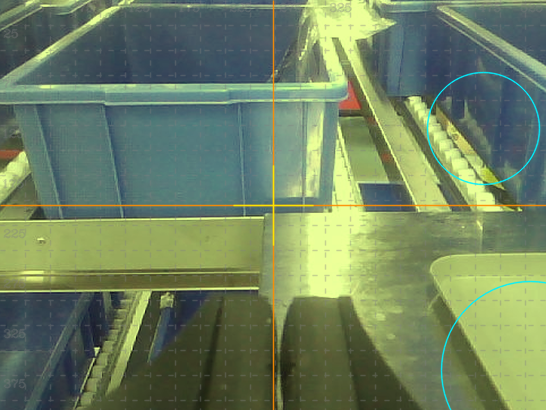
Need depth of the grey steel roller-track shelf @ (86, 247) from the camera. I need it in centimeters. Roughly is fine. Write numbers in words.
sixty-one centimetres
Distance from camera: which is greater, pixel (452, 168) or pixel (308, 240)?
pixel (452, 168)
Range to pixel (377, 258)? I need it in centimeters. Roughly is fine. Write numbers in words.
forty-eight centimetres
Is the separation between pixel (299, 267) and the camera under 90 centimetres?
yes
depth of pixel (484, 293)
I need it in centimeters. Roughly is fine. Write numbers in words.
forty-two centimetres
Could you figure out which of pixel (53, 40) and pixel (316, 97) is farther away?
pixel (53, 40)
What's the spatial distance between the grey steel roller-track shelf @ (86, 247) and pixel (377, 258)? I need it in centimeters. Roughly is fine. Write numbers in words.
thirty-two centimetres
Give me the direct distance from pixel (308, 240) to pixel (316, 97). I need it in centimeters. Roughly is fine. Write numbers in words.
fourteen centimetres
